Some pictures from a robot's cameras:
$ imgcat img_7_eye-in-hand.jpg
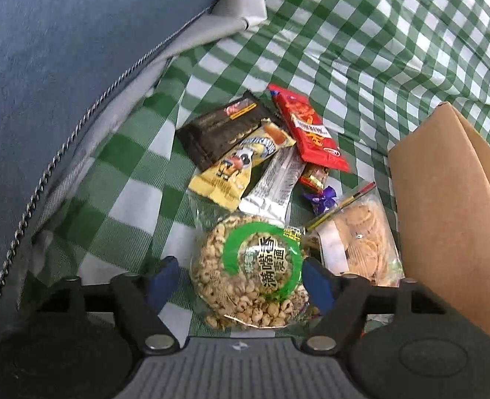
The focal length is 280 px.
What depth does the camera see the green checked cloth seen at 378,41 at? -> Around 421 mm
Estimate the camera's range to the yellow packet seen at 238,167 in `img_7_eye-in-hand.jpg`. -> Around 217 mm
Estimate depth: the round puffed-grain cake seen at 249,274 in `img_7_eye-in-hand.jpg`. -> Around 146 mm
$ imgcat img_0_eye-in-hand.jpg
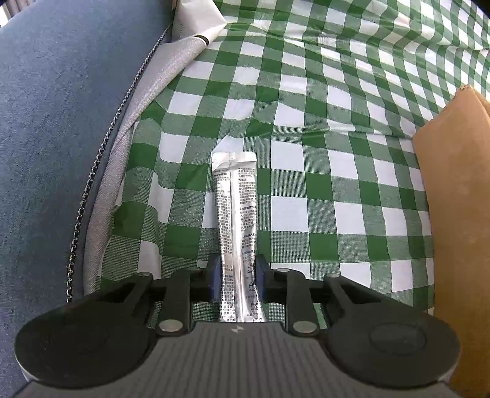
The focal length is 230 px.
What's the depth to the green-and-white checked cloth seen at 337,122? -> Around 238 mm
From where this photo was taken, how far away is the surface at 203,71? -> Around 243 mm
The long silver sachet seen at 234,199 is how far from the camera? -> Around 166 mm
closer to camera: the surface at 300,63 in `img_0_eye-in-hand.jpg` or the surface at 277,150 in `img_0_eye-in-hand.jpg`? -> The surface at 277,150 in `img_0_eye-in-hand.jpg`
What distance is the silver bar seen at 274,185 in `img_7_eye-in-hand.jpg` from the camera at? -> Around 235 mm
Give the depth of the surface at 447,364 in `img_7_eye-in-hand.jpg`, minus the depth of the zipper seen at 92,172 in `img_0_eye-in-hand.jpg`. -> -118 mm
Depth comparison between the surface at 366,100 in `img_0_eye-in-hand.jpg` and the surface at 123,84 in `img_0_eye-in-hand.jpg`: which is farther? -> The surface at 366,100 in `img_0_eye-in-hand.jpg`
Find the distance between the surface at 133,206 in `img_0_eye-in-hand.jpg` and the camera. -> Around 154 mm
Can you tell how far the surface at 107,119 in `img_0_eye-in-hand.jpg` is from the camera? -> Around 168 mm
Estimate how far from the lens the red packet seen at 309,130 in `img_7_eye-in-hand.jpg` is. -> Around 302 mm
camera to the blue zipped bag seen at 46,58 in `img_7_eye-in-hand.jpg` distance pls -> Around 94 mm
